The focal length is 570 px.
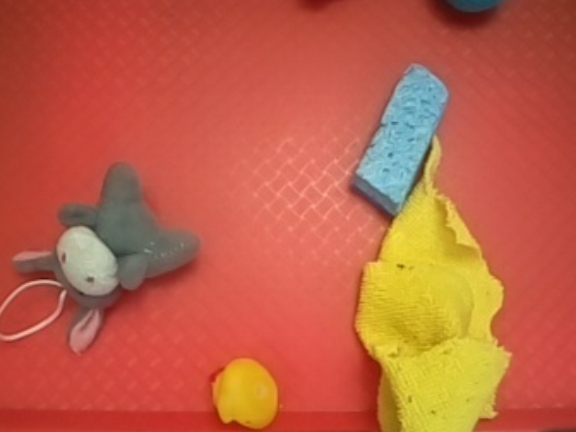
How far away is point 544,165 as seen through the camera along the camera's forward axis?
0.294 m

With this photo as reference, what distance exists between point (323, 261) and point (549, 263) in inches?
4.60

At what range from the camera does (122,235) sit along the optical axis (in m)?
0.260

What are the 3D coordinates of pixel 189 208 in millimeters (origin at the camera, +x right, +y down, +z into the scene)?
(-50, -4, 290)

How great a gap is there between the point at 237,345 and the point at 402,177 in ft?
0.376

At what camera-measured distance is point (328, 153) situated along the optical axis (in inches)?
11.61

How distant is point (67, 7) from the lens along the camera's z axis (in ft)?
1.020

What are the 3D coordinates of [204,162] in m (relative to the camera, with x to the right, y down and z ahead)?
(-0.042, -0.028, 0.294)

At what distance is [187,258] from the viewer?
273 mm

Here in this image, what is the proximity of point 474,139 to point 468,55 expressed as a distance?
4.6 cm

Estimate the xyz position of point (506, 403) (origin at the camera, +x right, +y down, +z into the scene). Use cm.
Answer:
(11.0, 9.3, 27.1)

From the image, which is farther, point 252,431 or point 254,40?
point 254,40

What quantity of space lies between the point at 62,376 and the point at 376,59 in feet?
0.747

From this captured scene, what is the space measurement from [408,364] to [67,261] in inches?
6.07

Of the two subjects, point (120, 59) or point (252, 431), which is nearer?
point (252, 431)

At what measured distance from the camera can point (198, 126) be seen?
0.977ft

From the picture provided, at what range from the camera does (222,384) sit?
0.252 metres

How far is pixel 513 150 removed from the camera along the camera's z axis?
0.296m

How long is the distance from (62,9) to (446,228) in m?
0.231

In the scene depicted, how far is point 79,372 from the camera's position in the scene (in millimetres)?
274
